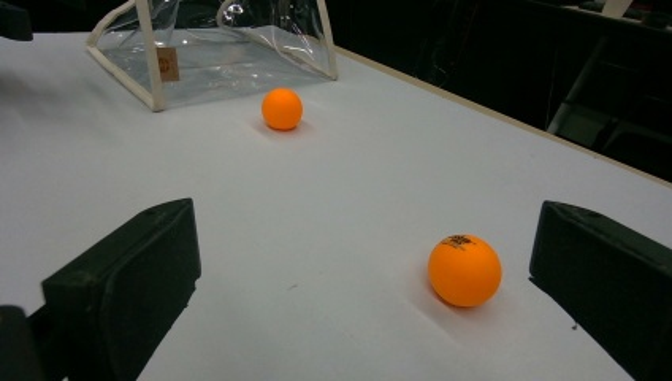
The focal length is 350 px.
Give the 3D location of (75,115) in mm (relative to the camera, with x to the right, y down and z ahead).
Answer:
(-237, -68, 311)

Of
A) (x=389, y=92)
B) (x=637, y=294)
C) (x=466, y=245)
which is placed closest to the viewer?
(x=637, y=294)

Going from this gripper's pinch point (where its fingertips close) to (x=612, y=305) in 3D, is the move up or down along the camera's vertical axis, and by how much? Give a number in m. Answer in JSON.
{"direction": "down", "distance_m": 0.017}

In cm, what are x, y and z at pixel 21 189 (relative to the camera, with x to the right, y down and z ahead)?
(-20.7, 0.0, 22.6)

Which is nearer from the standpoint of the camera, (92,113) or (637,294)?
(637,294)

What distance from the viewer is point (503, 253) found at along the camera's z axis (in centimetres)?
24.5

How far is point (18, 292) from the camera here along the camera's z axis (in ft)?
0.55

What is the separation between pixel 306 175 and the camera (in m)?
0.29

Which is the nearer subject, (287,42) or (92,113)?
(92,113)

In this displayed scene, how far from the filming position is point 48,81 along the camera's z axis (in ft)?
1.17

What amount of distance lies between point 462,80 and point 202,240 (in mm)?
1462

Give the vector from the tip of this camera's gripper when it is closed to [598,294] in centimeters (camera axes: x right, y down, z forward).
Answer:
(4.6, 1.5, -4.1)

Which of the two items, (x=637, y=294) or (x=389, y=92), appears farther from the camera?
(x=389, y=92)

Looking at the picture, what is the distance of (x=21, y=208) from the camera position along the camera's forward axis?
21.3cm

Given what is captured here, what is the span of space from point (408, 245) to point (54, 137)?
293mm

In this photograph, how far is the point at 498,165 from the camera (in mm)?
349

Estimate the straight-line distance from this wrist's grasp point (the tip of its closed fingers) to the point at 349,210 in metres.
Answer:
0.15

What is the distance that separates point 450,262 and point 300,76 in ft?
1.20

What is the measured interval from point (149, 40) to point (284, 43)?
255 mm

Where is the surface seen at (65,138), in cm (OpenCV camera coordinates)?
(-22.0, -4.2, 27.9)

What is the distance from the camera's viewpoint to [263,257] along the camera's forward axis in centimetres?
21.0

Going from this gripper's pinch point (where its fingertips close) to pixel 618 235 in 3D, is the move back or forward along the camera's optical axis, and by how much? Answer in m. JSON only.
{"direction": "back", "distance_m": 0.043}

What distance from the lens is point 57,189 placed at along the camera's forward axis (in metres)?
0.23

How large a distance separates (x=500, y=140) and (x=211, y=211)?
332 millimetres

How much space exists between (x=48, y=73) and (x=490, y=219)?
46.9 cm

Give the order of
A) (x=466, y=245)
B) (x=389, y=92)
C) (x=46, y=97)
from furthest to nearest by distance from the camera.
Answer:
(x=389, y=92) > (x=46, y=97) > (x=466, y=245)

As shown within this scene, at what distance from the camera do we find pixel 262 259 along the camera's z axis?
20.9 cm
